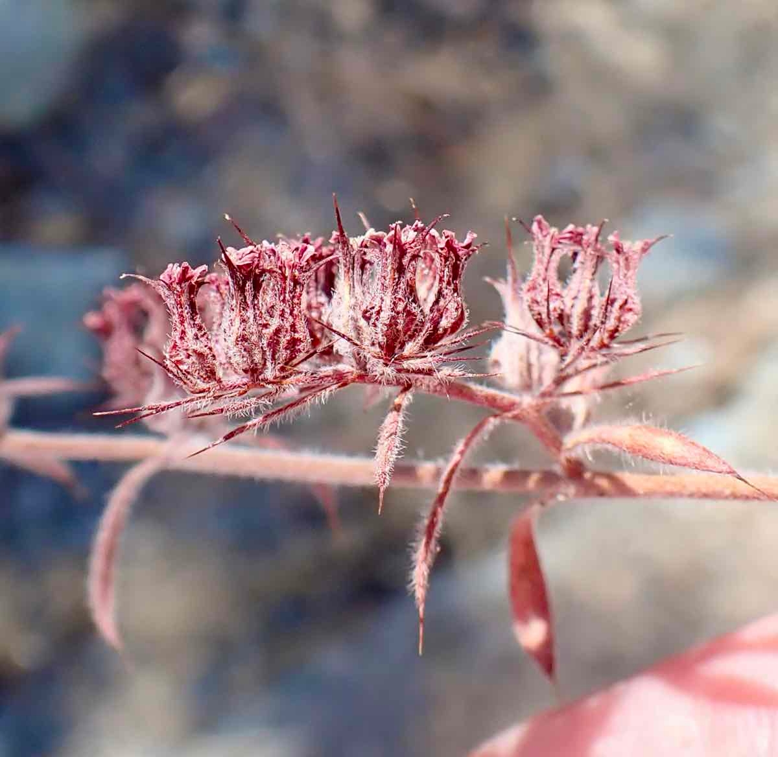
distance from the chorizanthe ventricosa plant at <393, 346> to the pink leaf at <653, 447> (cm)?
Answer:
The pink leaf at <653, 447> lies at a distance from the chorizanthe ventricosa plant at <393, 346> of about 1.0 cm.
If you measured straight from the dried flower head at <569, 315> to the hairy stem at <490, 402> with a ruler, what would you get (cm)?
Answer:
The distance from the dried flower head at <569, 315> to the hairy stem at <490, 402> is 0.4 cm.
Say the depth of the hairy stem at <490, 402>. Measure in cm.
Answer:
In this image, the depth of the hairy stem at <490, 402> is roughly 4.3 cm.
